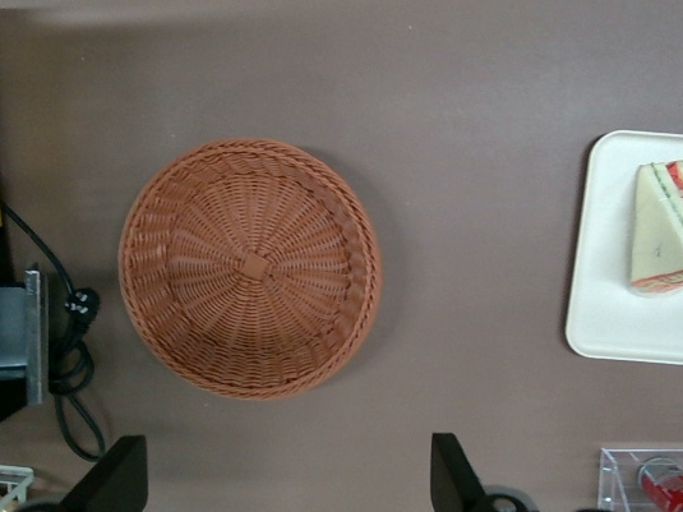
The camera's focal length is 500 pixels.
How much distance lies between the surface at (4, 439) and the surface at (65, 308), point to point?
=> 22.7 centimetres
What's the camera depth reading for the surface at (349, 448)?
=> 63.1 centimetres
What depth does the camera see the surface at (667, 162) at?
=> 54.1 centimetres
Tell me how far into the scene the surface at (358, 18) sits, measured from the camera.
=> 54.4 centimetres
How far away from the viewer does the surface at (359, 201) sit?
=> 52.2 centimetres
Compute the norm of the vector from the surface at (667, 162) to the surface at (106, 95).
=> 64.9 centimetres
